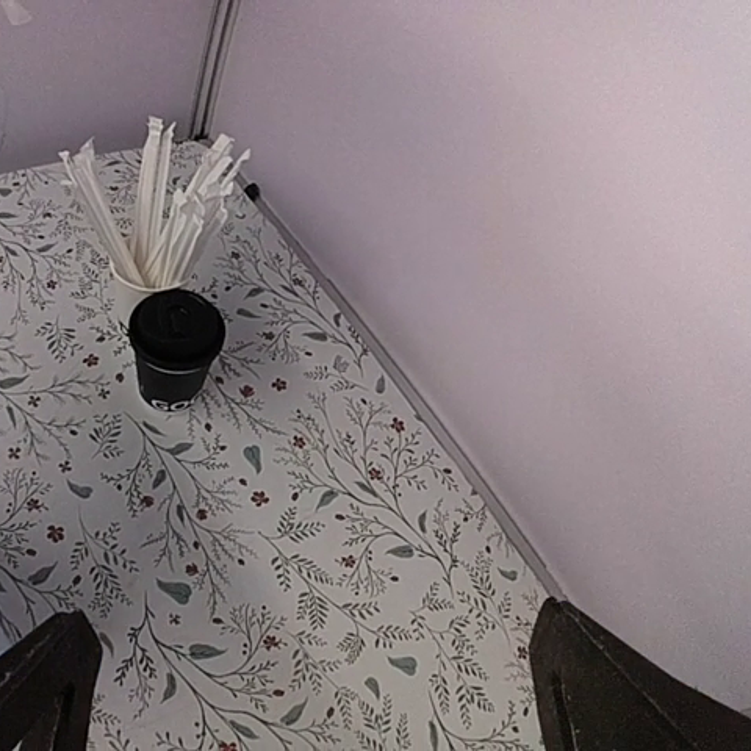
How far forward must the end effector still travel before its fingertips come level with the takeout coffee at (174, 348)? 35.3 centimeters
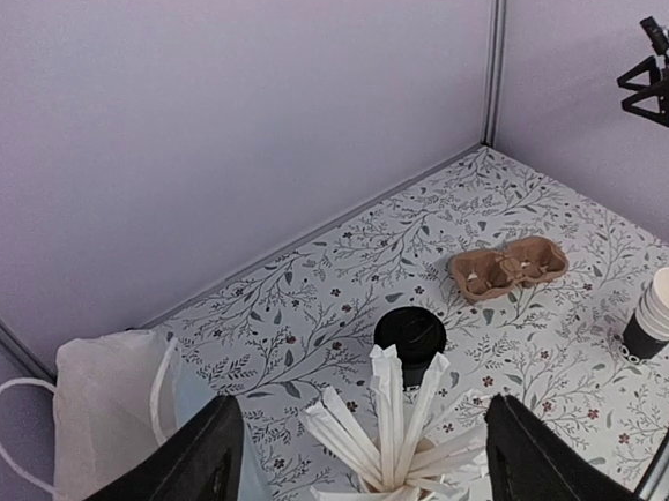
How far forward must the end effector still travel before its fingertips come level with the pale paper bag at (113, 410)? 13.2 centimeters
